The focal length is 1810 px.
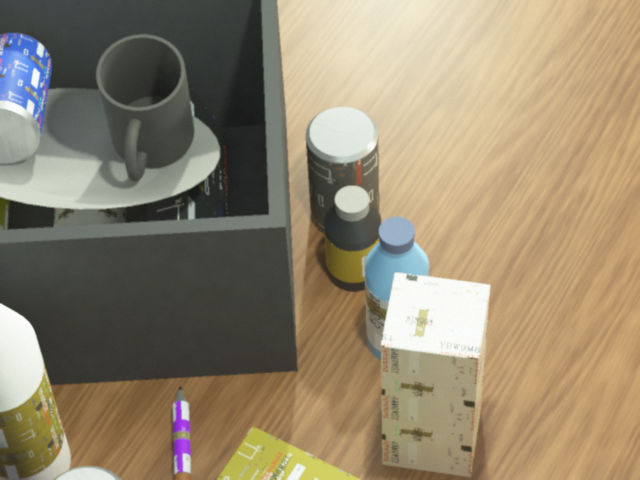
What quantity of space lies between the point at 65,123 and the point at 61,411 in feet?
0.880

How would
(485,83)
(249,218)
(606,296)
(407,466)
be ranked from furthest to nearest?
1. (485,83)
2. (606,296)
3. (407,466)
4. (249,218)

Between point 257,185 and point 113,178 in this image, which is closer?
point 113,178

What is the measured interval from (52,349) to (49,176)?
0.151m

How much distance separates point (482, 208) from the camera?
1732 millimetres

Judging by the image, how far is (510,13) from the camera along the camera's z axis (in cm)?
187.8

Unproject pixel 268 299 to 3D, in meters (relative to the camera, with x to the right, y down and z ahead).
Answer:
(-0.044, 0.051, 1.536)

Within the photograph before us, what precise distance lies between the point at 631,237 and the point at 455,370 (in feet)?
1.154

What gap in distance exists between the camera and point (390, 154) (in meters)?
1.774

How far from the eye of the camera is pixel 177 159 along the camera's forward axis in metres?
1.613

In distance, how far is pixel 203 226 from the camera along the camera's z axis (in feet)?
4.778

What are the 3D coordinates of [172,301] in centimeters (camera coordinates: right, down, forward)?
(-12.5, 5.2, 153.2)

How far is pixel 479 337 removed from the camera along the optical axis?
1.418 metres

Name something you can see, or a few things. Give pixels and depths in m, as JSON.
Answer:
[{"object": "marker", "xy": [181, 437], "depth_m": 1.579}, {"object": "bottle", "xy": [350, 237], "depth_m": 1.617}]

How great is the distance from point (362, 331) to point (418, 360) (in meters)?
0.233

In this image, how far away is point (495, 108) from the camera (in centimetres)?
180.4

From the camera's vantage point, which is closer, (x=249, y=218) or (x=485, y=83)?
(x=249, y=218)

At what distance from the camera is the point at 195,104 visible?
1712 mm
